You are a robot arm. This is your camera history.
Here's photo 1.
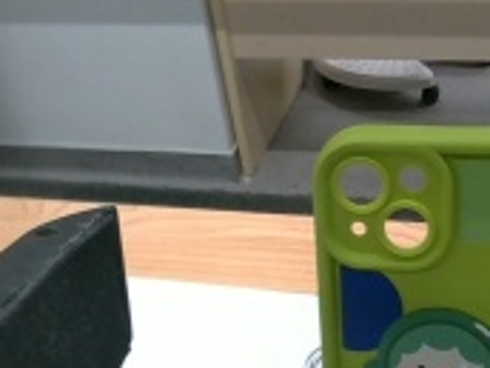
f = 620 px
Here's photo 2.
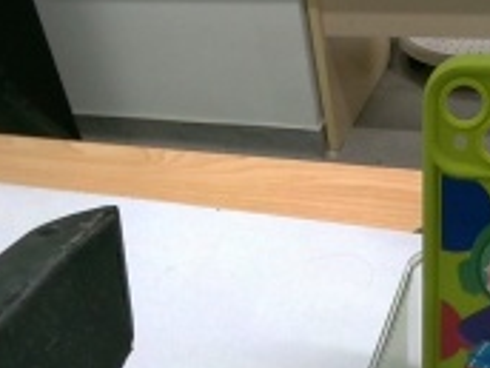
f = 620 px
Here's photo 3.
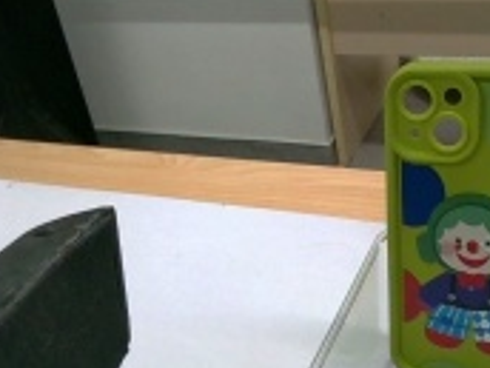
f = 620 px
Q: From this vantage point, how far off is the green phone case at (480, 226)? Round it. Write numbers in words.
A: twenty-five centimetres
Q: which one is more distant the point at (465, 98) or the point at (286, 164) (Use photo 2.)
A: the point at (286, 164)
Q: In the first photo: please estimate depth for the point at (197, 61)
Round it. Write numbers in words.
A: one hundred forty-nine centimetres
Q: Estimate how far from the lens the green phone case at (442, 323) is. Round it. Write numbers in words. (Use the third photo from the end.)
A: eighteen centimetres
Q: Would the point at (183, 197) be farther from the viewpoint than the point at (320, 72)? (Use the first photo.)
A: nope
